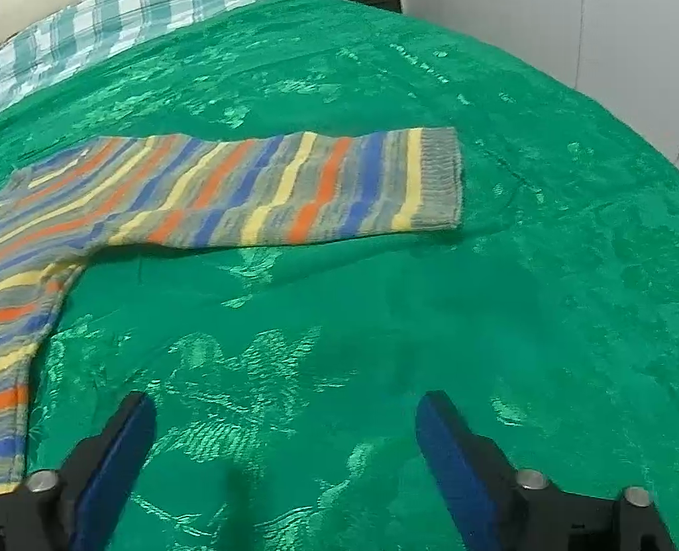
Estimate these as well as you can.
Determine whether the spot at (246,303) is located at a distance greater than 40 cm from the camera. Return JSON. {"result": false}
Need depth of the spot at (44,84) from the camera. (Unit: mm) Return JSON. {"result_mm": 820}
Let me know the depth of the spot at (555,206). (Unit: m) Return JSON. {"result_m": 0.20}
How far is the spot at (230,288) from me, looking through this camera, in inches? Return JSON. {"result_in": 8}
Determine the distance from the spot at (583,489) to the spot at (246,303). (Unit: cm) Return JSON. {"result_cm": 17}
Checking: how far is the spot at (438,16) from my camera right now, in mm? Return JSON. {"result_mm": 1477}
